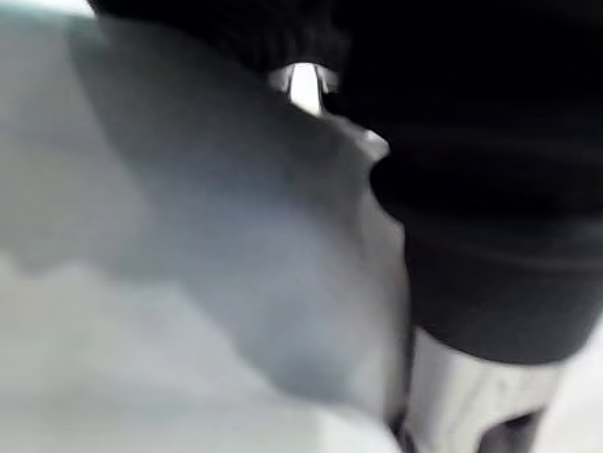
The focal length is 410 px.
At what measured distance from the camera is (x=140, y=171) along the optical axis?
0.245 feet

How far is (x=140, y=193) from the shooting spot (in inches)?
2.90

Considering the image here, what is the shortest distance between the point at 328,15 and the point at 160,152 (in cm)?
3.6

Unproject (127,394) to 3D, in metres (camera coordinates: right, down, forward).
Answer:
(-0.028, 0.027, 0.064)

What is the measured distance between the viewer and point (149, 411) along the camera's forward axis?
64 mm

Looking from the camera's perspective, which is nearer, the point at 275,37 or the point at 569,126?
the point at 569,126

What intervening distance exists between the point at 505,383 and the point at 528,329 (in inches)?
0.47

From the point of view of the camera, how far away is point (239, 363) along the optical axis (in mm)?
70

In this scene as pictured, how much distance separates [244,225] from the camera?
0.250 feet

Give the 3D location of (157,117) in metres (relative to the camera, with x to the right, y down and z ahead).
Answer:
(-0.026, -0.019, 0.077)

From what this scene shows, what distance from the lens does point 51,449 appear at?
5.8 centimetres

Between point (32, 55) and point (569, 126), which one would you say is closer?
point (569, 126)

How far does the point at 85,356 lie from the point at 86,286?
0.44 inches

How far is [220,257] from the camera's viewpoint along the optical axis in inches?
2.92

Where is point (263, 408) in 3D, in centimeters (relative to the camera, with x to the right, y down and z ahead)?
(-0.7, 3.1, 6.9)

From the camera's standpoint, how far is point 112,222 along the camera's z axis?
7.2 cm

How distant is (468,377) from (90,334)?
0.063m

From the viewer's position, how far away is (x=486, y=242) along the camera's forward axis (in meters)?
0.058

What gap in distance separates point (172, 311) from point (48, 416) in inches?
0.92
